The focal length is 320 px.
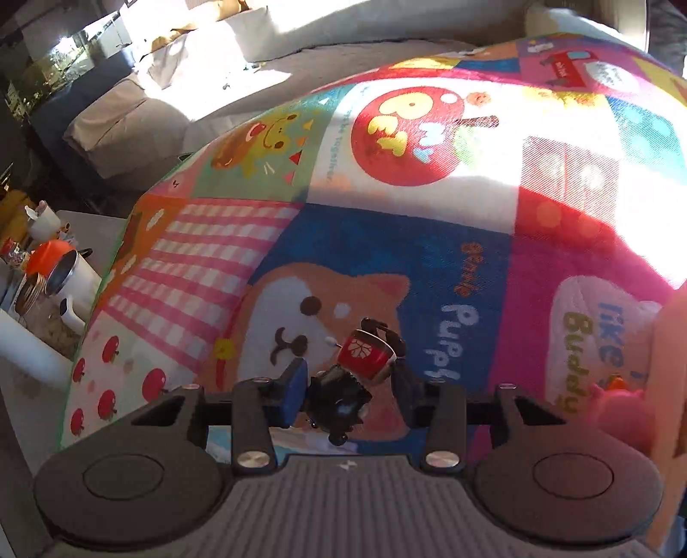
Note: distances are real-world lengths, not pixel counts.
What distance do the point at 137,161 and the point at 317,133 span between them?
135.3cm

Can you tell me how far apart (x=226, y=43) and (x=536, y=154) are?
1.65m

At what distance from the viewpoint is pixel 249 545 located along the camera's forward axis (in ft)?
0.11

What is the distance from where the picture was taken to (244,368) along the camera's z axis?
22.2 cm

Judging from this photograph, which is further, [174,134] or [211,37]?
[211,37]

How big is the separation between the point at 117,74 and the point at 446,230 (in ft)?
8.23

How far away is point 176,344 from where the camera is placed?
24.6 centimetres

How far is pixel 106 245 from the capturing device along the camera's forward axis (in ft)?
1.93

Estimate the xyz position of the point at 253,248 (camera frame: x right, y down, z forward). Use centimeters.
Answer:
(-8.7, -3.8, 29.0)

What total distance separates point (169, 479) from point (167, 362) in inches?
9.01

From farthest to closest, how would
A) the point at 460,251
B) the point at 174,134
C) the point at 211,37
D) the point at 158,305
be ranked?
the point at 211,37
the point at 174,134
the point at 158,305
the point at 460,251

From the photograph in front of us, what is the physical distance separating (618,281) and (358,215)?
0.24m

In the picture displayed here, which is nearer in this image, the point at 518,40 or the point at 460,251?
the point at 460,251

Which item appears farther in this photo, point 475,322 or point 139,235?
point 139,235

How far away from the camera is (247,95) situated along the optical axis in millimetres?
842

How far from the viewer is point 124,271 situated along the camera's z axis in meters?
0.34

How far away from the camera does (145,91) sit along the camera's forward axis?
1467 mm

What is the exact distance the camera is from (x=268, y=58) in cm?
117.2

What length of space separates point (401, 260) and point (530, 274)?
0.340 ft

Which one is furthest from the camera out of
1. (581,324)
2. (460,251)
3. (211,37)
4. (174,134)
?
(211,37)

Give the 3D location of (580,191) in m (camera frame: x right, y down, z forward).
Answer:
(0.201, -0.084, 0.213)

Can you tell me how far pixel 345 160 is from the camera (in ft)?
0.99

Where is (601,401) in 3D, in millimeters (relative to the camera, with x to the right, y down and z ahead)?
(144, 64, 131)
